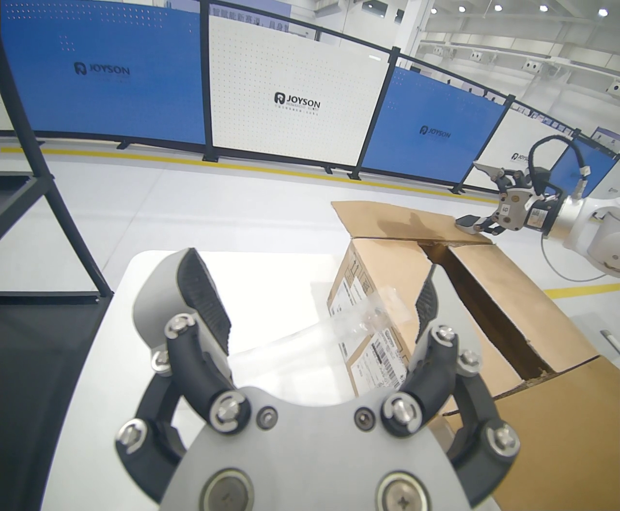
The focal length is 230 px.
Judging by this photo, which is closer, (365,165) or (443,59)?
(365,165)

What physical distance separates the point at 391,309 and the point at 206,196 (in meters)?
1.79

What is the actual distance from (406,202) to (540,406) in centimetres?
250.2

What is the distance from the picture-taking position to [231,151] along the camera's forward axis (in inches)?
86.32

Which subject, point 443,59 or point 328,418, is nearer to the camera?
point 328,418

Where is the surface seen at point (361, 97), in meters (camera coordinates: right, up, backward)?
(0.416, 1.459, -2.083)

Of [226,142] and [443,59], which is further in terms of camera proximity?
[443,59]

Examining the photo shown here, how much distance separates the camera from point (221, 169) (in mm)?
2085

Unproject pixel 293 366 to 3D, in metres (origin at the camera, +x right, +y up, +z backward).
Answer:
(-0.033, -0.171, -0.352)

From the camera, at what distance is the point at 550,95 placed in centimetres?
380.3

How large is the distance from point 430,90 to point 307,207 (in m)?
1.66

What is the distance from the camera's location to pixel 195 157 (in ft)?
6.95

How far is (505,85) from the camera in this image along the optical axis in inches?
172.76

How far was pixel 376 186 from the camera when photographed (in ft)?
8.54

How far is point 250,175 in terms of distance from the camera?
2.12 meters

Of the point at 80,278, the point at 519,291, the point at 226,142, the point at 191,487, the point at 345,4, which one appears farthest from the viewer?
the point at 345,4

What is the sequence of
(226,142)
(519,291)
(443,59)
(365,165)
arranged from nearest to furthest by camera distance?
(519,291) → (226,142) → (365,165) → (443,59)

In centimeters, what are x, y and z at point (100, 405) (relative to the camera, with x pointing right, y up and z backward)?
(-26.1, -18.2, -25.9)

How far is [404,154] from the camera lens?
2564 millimetres

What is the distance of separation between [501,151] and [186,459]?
12.172 feet

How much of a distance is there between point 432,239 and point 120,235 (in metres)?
1.56

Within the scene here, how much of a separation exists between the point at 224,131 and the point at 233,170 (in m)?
0.35

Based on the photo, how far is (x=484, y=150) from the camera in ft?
8.68
